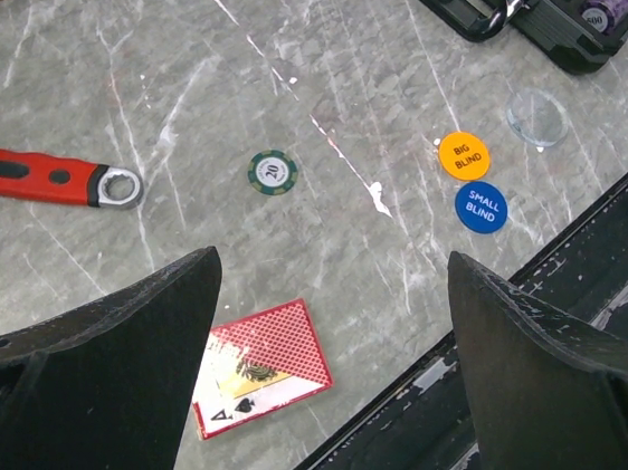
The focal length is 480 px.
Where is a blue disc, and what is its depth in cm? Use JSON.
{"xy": [479, 201], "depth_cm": 42.7}
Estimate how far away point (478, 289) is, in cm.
11.3
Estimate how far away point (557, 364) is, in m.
0.07
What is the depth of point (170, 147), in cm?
38.9
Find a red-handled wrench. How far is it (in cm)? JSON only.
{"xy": [31, 176], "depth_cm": 34.3}
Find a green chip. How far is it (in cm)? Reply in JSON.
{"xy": [272, 169], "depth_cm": 39.8}
